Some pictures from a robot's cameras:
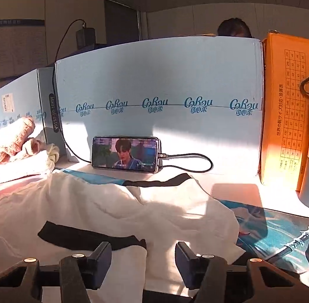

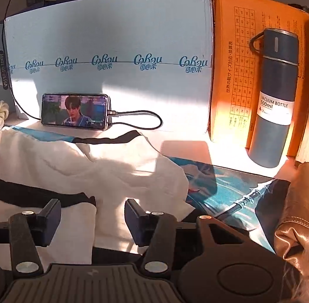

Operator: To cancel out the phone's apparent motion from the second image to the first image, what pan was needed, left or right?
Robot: right
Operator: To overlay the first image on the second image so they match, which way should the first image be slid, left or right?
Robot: left
